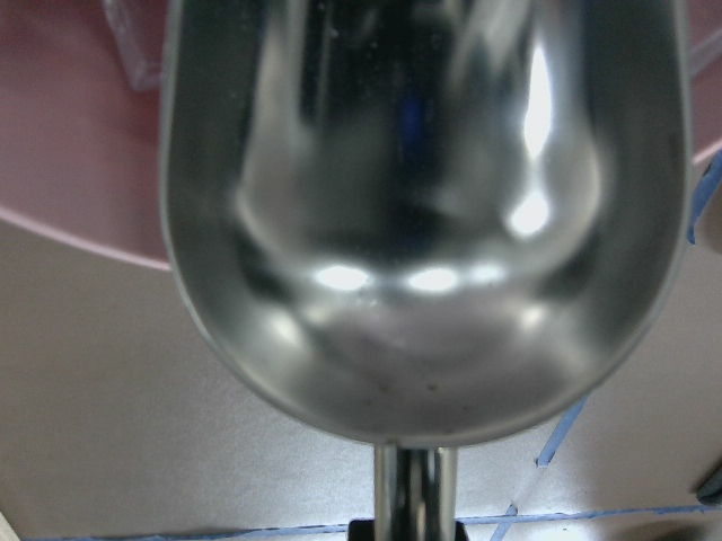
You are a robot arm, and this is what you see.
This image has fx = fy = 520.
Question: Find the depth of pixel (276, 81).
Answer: 3 inches

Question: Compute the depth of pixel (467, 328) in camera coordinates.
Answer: 4 inches

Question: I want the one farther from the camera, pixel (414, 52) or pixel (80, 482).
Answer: pixel (80, 482)

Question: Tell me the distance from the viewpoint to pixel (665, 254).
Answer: 4 inches

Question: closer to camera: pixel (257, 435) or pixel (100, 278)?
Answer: pixel (100, 278)

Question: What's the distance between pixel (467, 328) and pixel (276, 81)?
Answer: 2 inches

